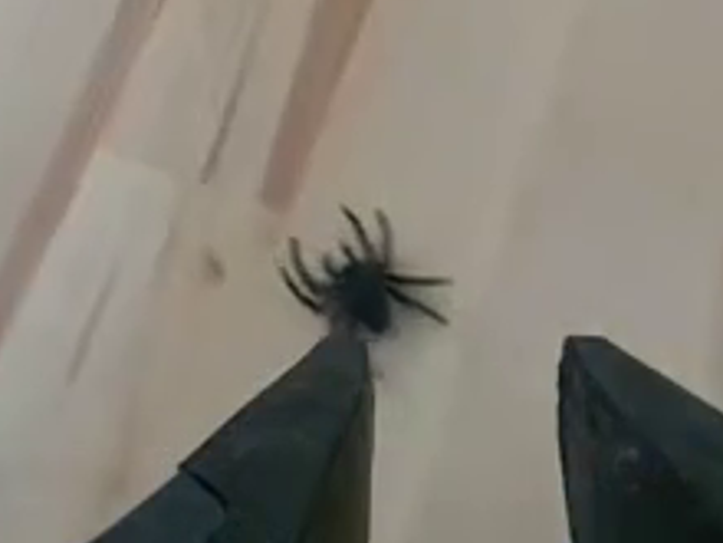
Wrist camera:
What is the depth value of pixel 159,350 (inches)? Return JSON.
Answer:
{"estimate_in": 8.5}
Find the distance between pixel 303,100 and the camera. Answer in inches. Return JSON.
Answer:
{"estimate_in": 9.2}
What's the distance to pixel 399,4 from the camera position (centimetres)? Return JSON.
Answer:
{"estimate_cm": 24.0}
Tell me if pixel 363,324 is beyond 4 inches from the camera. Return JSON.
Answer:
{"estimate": true}
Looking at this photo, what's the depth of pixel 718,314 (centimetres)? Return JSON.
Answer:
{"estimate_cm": 22.1}
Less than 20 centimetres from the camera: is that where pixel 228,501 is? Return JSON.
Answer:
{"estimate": true}
